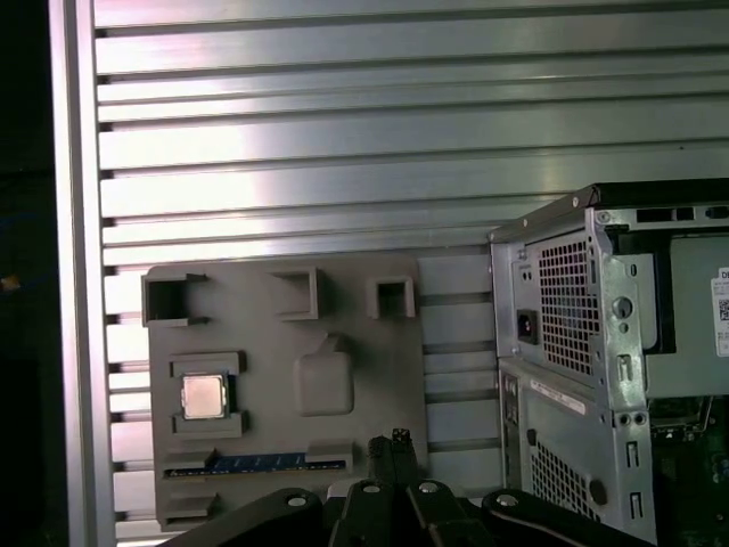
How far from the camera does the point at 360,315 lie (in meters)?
0.366

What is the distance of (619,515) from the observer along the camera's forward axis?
197mm

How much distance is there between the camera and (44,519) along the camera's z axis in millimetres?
1196

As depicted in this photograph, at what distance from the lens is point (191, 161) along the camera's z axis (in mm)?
374

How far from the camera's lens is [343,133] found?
37.7 centimetres

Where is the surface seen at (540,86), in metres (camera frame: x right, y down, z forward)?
(0.150, -0.165, 0.381)

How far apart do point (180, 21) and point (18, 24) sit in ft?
4.110

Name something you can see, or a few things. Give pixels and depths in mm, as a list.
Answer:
- slatted tabletop (343, 149): 376 mm
- small square cpu (203, 394): 347 mm
- grey moulded tray (264, 343): 363 mm

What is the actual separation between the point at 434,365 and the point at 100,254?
0.953ft

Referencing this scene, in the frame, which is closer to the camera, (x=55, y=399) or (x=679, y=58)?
(x=679, y=58)

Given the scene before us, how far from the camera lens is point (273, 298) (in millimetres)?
365

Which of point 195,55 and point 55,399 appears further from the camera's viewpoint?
point 55,399

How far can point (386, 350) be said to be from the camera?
0.366 m

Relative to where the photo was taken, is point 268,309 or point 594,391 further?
point 268,309

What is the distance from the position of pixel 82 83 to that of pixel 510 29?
366 mm

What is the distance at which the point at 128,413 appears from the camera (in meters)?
0.367

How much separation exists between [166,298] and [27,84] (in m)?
1.282

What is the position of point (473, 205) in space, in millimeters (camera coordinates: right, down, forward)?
(90, -61, 376)
